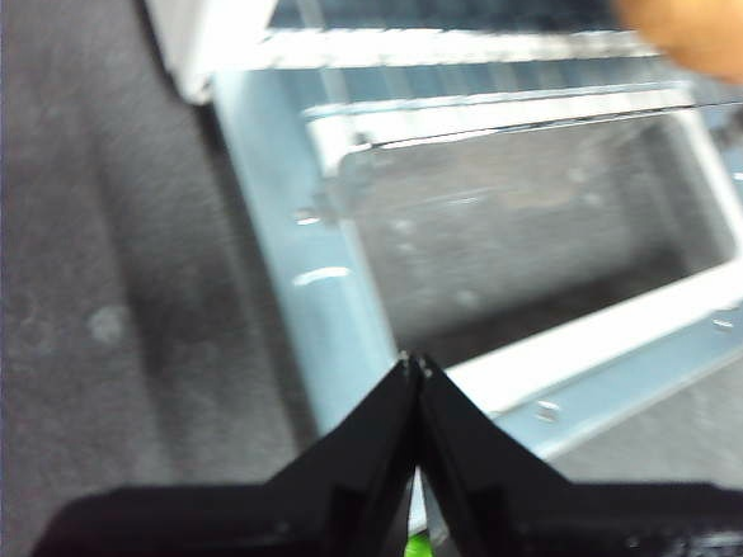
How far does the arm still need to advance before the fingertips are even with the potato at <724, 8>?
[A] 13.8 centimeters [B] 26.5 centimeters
[A]
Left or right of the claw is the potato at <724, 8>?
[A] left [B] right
[B]
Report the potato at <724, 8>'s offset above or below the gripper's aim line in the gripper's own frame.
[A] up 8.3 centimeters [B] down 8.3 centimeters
[A]
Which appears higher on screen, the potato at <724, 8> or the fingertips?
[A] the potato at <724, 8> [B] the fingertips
[A]
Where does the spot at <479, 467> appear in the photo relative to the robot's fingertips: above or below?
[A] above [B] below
[B]
